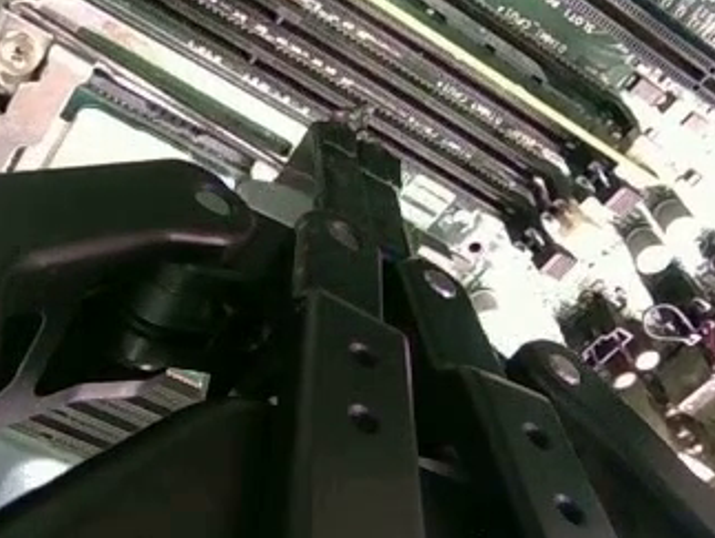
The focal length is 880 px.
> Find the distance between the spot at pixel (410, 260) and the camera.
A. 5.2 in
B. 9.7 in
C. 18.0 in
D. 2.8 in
A
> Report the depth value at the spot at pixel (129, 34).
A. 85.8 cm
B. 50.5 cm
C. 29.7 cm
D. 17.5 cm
D
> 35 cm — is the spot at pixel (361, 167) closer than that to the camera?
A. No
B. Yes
B
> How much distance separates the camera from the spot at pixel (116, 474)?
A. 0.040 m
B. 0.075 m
B
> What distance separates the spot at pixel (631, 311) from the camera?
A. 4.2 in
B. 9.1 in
B
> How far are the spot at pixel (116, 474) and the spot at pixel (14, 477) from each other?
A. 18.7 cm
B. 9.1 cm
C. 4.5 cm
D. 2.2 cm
A
